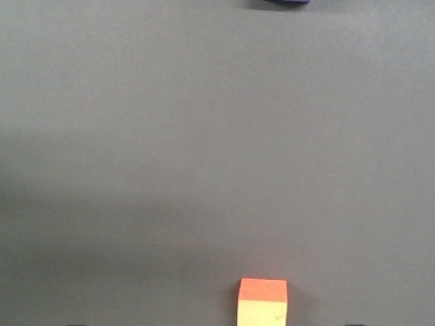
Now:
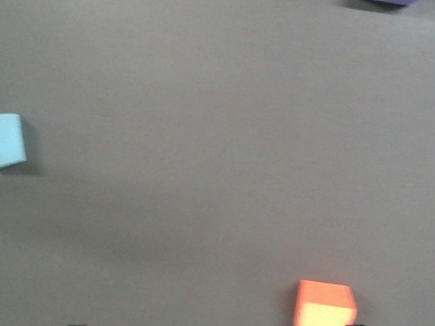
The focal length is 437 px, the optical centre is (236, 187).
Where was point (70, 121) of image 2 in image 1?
[0, 142]
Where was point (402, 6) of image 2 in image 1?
[304, 3]
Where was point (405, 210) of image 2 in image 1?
[331, 201]
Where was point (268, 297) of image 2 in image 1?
[209, 297]
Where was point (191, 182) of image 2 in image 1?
[122, 191]
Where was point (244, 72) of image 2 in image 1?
[160, 80]
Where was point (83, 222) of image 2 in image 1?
[24, 238]
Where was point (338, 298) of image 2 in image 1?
[276, 293]
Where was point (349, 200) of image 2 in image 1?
[275, 196]
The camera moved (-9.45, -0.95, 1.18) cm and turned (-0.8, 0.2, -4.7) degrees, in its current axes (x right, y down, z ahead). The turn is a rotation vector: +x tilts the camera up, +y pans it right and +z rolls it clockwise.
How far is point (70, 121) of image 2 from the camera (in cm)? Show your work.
Same point in image 1: (0, 142)
Lens distortion: small
Corrected for the turn = (0, 142) rotated by (0.8, -0.2, 4.7) degrees = (2, 116)
Parallax in x = 2 - 70 = -68 px
Pixels from centre = 2 - 236 = -234 px
Depth = (focal length * move right - pixels from centre * move ahead) / parallax = (437 * (-9.45) - (-234) * 1.18) / (-68) = (-4129.65 - (-276.12)) / (-68) = -3853.53 / (-68) = 56.7 cm
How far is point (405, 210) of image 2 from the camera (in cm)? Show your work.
Same point in image 1: (331, 201)
Lens distortion: small
Corrected for the turn = (331, 201) rotated by (0.8, -0.2, 4.7) degrees = (328, 203)
Parallax in x = 328 - 405 = -77 px
Pixels from centre = 328 - 236 = 92 px
Depth = (focal length * move right - pixels from centre * move ahead) / parallax = (437 * (-9.45) - 92 * 1.18) / (-77) = (-4129.65 - 108.56) / (-77) = -4238.21 / (-77) = 55.0 cm
